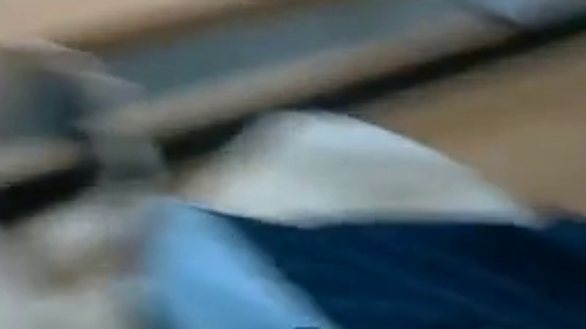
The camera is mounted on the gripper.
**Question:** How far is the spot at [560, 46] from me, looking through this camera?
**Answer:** approximately 17 in

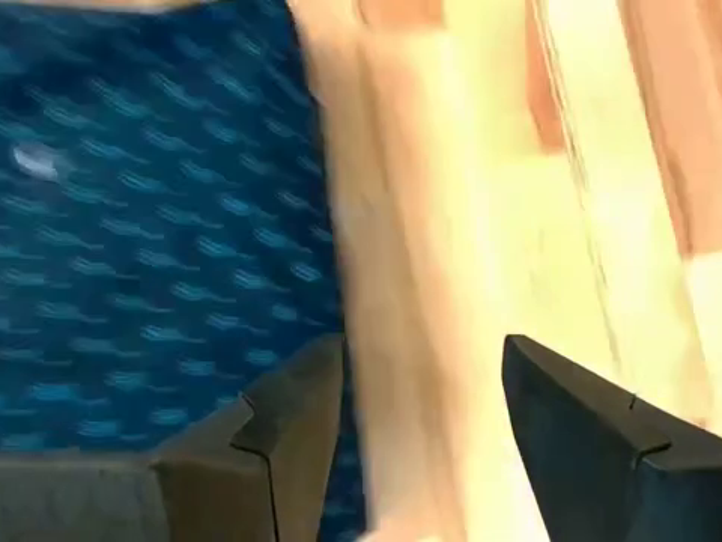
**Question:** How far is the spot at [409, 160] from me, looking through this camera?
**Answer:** approximately 8 in

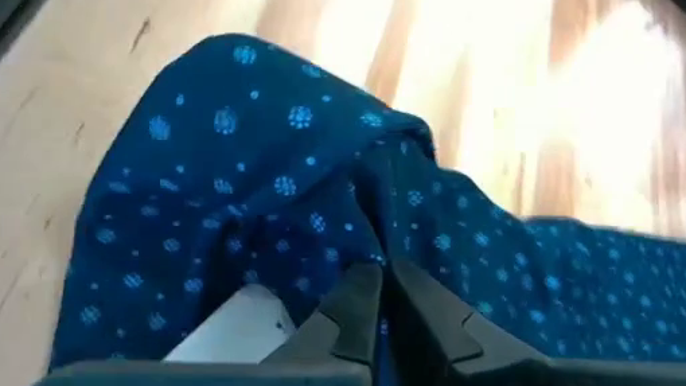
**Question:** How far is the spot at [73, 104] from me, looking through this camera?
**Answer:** approximately 6 in

